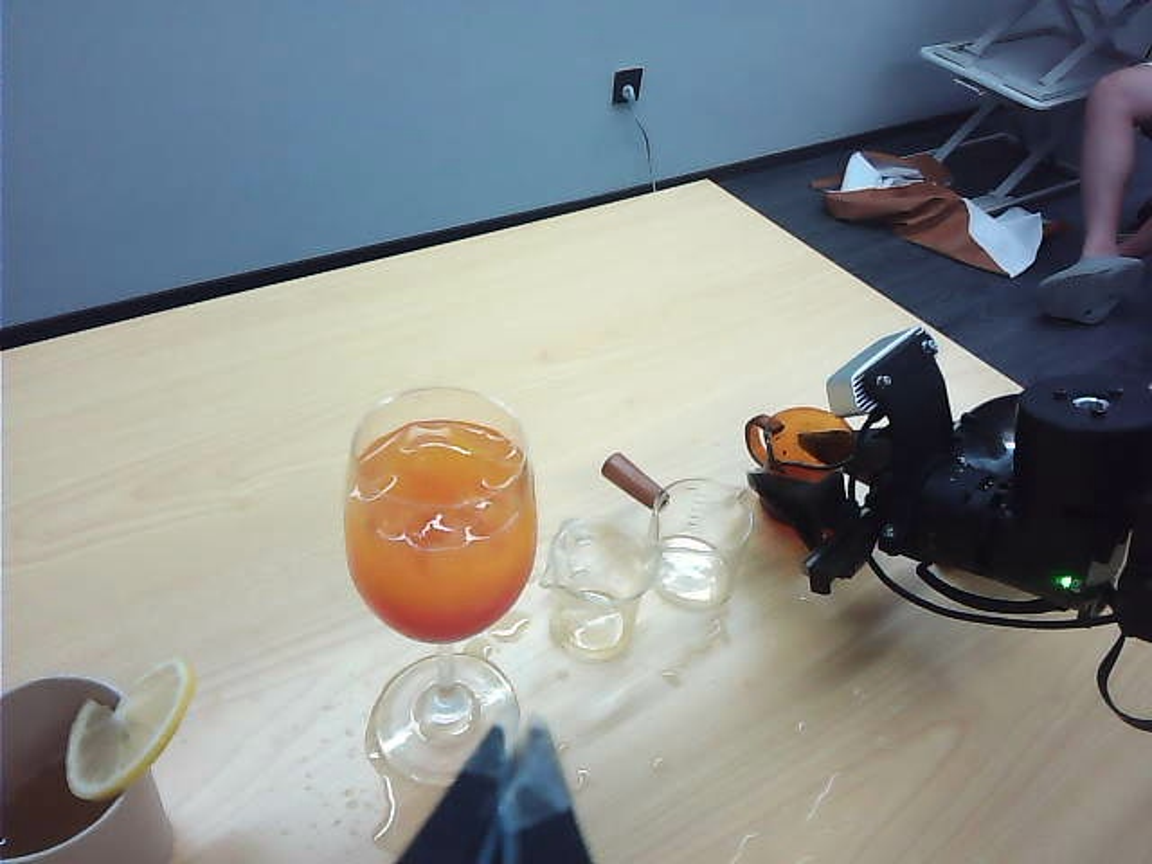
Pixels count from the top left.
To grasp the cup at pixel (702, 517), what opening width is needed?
About 59 mm.
